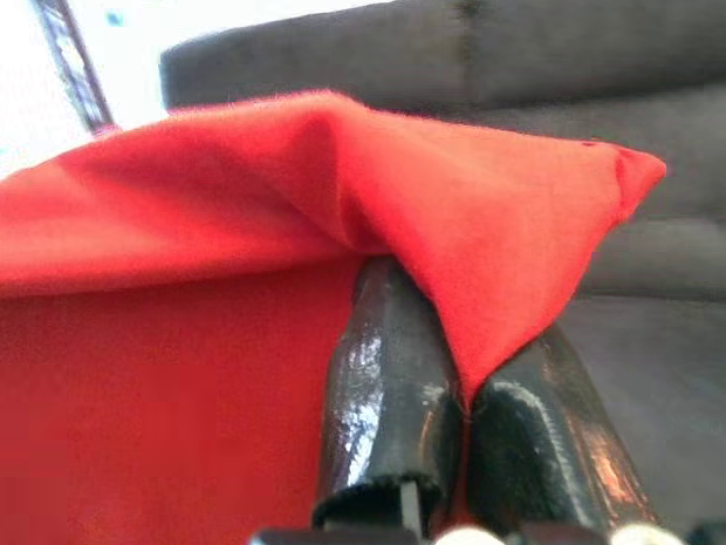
In this image, the depth of point (x=111, y=162) is roughly 3.8 inches.
Measured from the camera, point (x=402, y=143) is 2.6 inches away.
Measured from the camera, point (x=265, y=16) sits behind point (x=396, y=211) by 31.1 inches.
